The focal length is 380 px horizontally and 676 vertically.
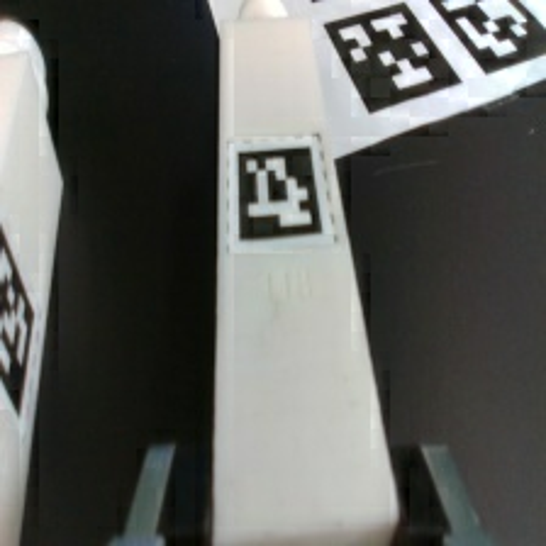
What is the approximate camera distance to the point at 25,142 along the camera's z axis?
113 millimetres

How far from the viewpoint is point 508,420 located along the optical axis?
105 mm

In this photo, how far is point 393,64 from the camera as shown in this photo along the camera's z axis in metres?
0.179

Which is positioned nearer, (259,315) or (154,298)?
(259,315)

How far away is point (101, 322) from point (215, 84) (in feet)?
0.271

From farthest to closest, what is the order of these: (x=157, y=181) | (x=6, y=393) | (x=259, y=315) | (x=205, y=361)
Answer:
(x=157, y=181), (x=205, y=361), (x=6, y=393), (x=259, y=315)

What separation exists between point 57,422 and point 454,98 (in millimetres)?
163

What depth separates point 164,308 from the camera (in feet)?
0.396

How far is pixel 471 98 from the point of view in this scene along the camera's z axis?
16.7cm

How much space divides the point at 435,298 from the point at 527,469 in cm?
3.6

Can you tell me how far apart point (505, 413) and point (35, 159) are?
0.144 metres

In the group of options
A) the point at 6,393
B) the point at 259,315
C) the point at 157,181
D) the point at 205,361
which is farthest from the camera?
the point at 157,181

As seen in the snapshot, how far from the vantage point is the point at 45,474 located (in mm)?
99

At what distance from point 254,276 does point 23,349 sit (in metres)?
0.067

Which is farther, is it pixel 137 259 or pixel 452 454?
pixel 137 259

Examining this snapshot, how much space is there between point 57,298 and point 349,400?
10.2cm

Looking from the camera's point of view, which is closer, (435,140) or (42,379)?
(42,379)

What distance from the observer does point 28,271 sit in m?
0.108

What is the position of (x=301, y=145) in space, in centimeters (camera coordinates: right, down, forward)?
(0.6, -1.8, 10.0)

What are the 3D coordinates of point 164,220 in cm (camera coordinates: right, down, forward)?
(-4.0, -1.0, 13.7)

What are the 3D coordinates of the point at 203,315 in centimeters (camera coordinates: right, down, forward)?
(-2.3, 0.8, 12.0)

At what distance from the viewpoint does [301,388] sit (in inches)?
2.33

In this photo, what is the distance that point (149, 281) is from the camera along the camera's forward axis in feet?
0.410
